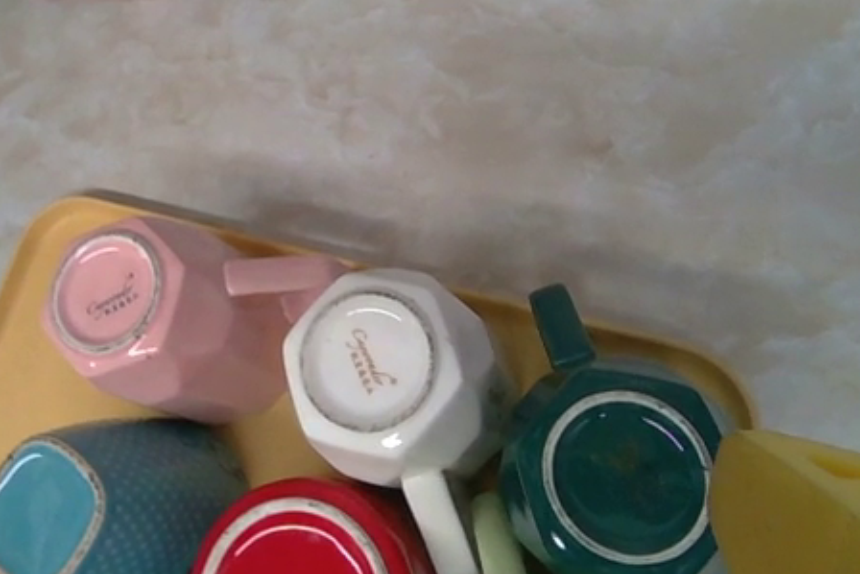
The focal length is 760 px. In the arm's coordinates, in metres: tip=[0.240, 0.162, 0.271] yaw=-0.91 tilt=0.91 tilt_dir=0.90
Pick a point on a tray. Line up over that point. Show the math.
Tray: at (12, 379)
Spot straight below the gripper: (495, 503)
Gap right in the picture ~ -0.260 m
Gap up in the picture ~ 0.068 m
Picture right, in the arm's axes = (cos(yaw), sin(yaw)) = (cos(-0.91), sin(-0.91)) = (0.614, -0.790)
Picture up, in the arm's axes = (-sin(yaw), cos(yaw)) = (0.790, 0.614)
Move = gap right * picture right + gap up * picture up = -0.260 * (0.614, -0.790) + 0.068 * (0.790, 0.614) = (-0.106, 0.247) m
Goal = tip + move = (0.240, 0.162) + (-0.106, 0.247) = (0.134, 0.409) m
Distance to move = sqrt((-0.106)**2 + 0.247**2) = 0.269 m
Lined up already (within 0.02 m)? 0.269 >= 0.02, so no
